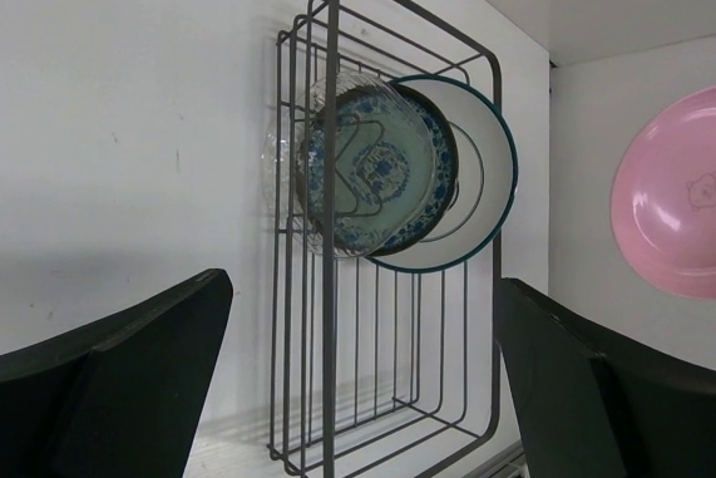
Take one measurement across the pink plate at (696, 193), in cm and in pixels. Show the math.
Physical size ≈ 18.4 cm
Opposite edges: (695, 93), (695, 296)
Size in pixels = 296 - 93 = 203 px
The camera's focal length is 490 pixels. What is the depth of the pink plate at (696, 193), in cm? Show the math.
Depth = focal length * physical size / size in pixels = 490 * 18.4 / 203 = 44.4 cm
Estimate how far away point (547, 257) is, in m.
0.917
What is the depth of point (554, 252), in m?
0.991
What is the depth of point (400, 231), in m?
0.408
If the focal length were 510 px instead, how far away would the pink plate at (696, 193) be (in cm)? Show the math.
Depth = focal length * physical size / size in pixels = 510 * 18.4 / 203 = 46.2 cm
